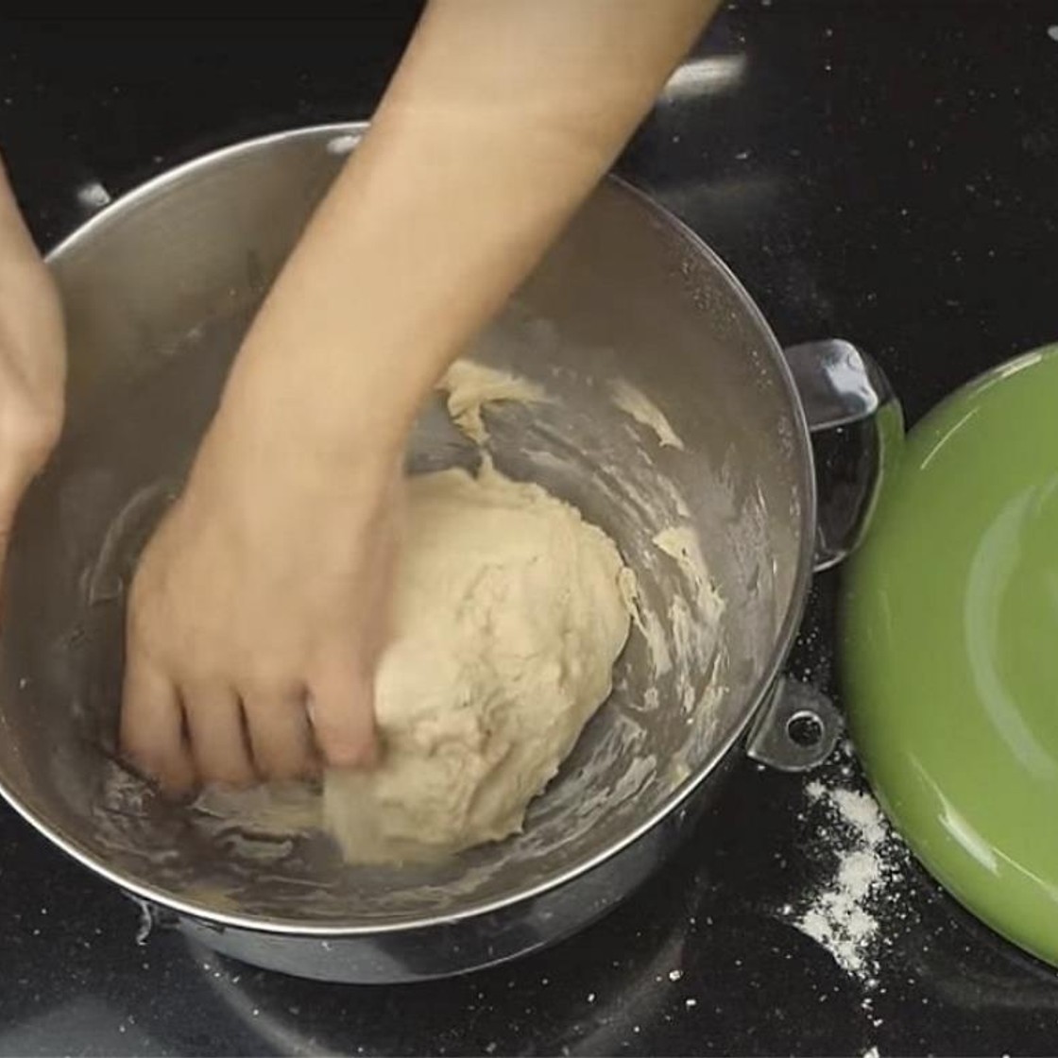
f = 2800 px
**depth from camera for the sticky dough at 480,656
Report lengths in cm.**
76.4 centimetres

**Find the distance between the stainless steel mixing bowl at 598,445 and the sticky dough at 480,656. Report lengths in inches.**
3.4 inches

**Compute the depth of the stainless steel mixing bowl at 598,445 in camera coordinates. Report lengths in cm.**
81.6 centimetres

